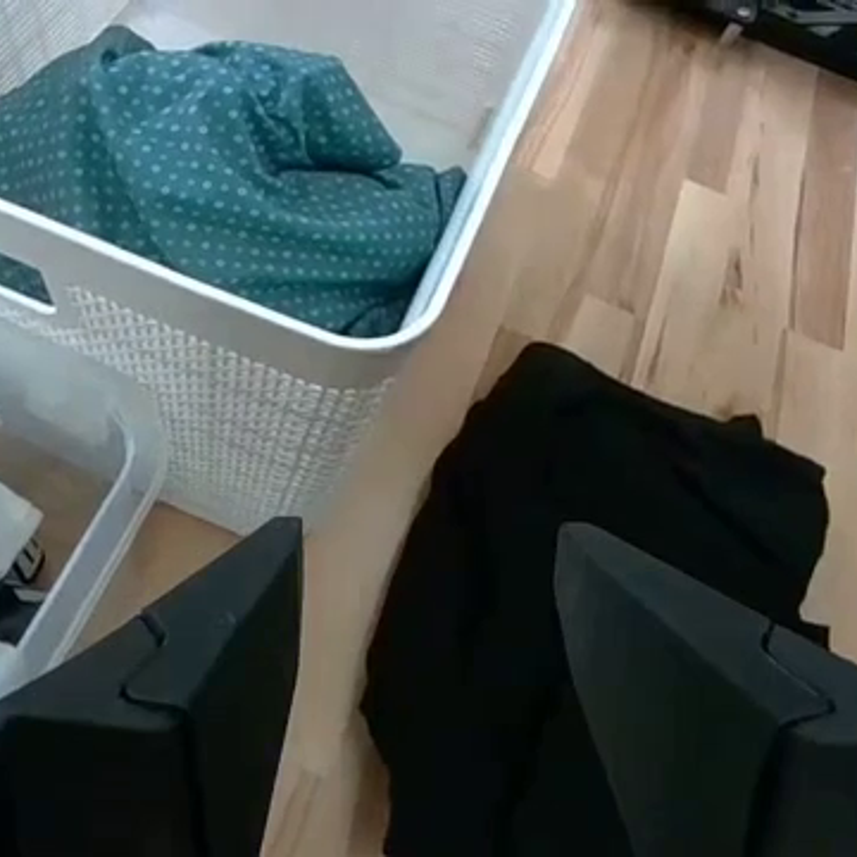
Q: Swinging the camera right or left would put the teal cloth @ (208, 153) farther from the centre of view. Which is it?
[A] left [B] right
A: B
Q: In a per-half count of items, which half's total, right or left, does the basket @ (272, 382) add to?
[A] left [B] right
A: A
